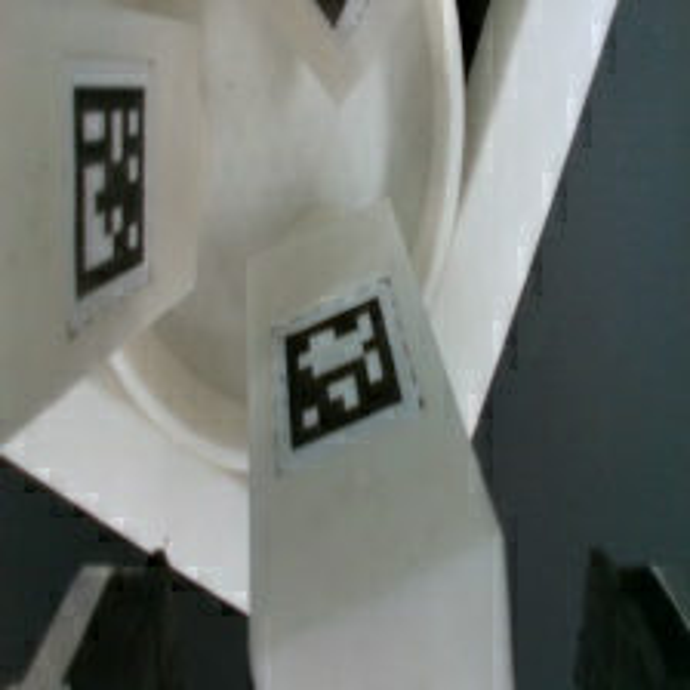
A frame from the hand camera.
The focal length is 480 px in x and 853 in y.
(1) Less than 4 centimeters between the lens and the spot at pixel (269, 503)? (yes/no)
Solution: No
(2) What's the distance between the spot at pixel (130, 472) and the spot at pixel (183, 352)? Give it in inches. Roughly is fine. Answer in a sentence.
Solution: A straight line from the spot at pixel (130, 472) to the spot at pixel (183, 352) would be 1 inch long.
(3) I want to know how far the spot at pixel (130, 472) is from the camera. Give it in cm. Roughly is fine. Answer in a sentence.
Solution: From where the picture was taken, the spot at pixel (130, 472) is about 13 centimeters away.
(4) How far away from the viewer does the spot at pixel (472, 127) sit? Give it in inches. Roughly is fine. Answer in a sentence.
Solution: The spot at pixel (472, 127) lies at roughly 5 inches from the camera.
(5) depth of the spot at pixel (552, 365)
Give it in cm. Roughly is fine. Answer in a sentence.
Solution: The camera sees the spot at pixel (552, 365) at a depth of 17 centimeters.
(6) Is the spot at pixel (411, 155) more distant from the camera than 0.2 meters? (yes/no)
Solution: No
